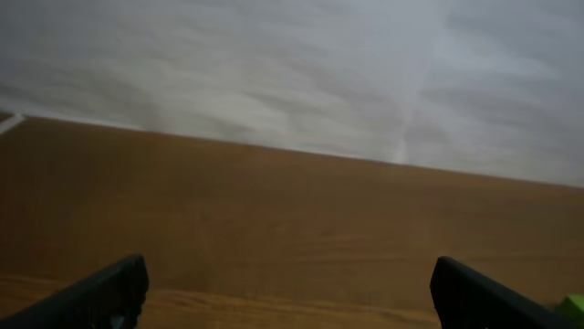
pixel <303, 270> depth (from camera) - 35 cm.
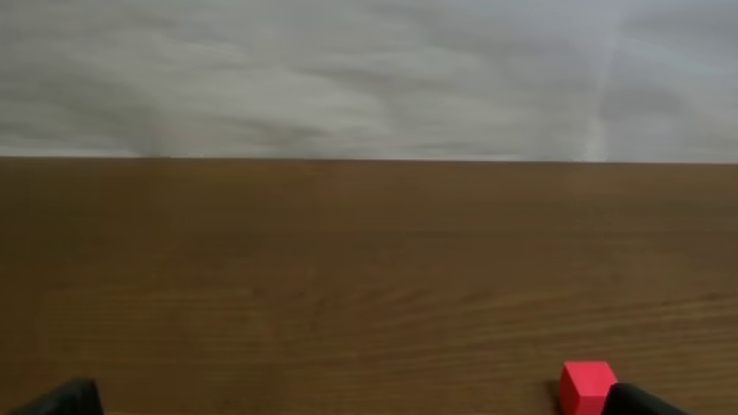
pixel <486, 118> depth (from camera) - 63 cm.
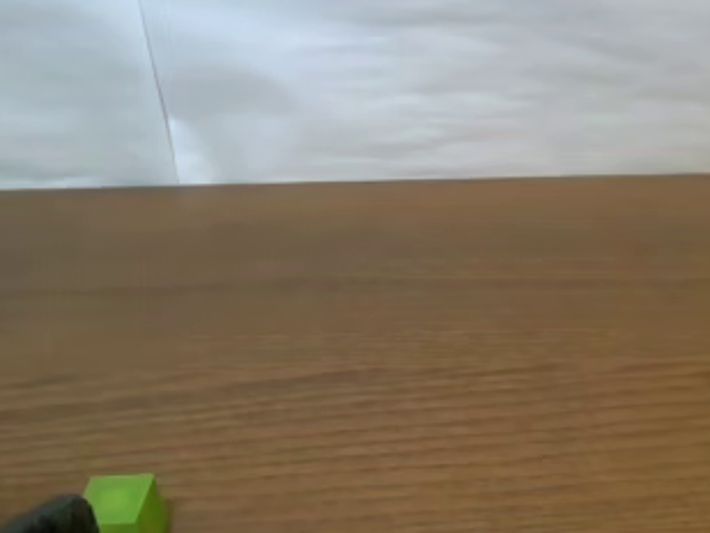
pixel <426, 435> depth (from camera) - 36 cm.
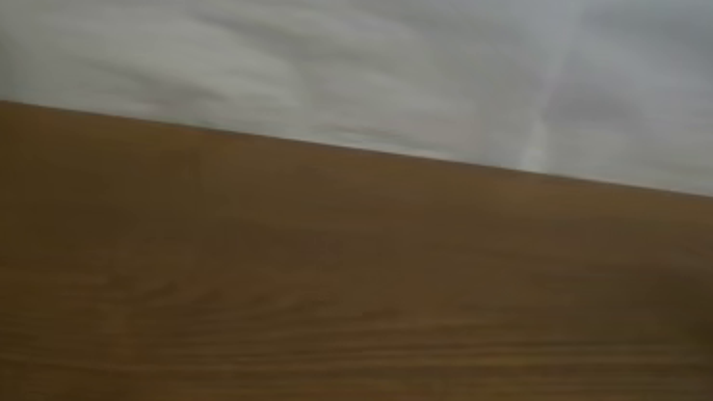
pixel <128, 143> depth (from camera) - 57 cm.
